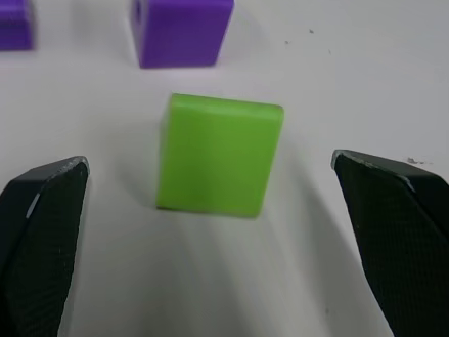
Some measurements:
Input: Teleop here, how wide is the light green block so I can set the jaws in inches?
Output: 1.3 inches.
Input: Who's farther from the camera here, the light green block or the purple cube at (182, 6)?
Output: The purple cube.
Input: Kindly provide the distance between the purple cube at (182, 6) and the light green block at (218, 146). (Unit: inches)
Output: 2.5 inches.
